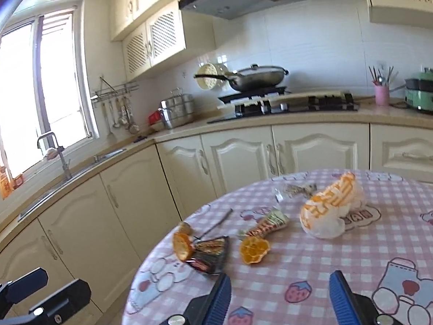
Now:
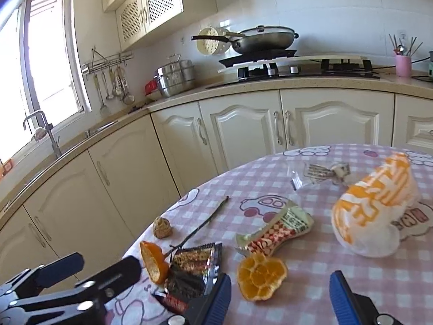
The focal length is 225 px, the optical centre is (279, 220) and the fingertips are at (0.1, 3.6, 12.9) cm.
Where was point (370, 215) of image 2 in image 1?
[322, 211]
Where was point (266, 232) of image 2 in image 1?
[257, 227]
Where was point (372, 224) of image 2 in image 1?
[323, 216]
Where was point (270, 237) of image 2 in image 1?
[260, 228]
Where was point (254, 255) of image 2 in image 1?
[249, 238]
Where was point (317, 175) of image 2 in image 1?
[292, 191]
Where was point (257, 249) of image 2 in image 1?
[251, 236]
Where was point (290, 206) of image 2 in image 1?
[273, 211]
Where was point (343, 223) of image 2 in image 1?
[304, 217]
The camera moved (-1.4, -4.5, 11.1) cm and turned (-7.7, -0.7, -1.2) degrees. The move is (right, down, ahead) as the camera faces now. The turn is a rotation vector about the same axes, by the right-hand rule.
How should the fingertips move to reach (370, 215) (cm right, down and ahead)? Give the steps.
Same point in image 1: (322, 211)
Lens distortion: too large to triangulate
Depth ≈ 17.4 cm
Right of the camera ≈ 7.5 cm
Down from the camera ≈ -0.5 cm
Offset = (right, down, depth) - fingertips = (7.5, -0.5, 17.4) - (0.1, 3.6, 12.9) = (7.4, -4.1, 4.5) cm
Between the fingers? no
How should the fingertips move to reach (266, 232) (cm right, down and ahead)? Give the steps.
Same point in image 1: (257, 227)
Lens distortion: small
With the camera's turn undone = (257, 227) rotated by (7.7, 0.7, 1.2) degrees = (260, 196)
Parallax in y = 196 - 232 = -36 px
Pixels from centre = 196 - 220 = -24 px
Depth = (focal length * move down - pixels from centre * move ahead) / parallax = (225 * (-4.5) - (-24) * 11.1) / (-36) = (-1012.5 - (-266.4)) / (-36) = -746.1 / (-36) = 20.7 cm
Right of the camera = (x - centre x) * depth / focal length = (266 - 279) * 20.7 / 225 = -1.2 cm
Down from the camera = (y - centre y) * depth / focal length = (232 - 220) * 20.7 / 225 = 1.1 cm
Offset = (right, down, depth) - fingertips = (-1.2, 1.1, 20.7) - (0.1, 3.6, 12.9) = (-1.3, -2.5, 7.8) cm
Between the fingers? no
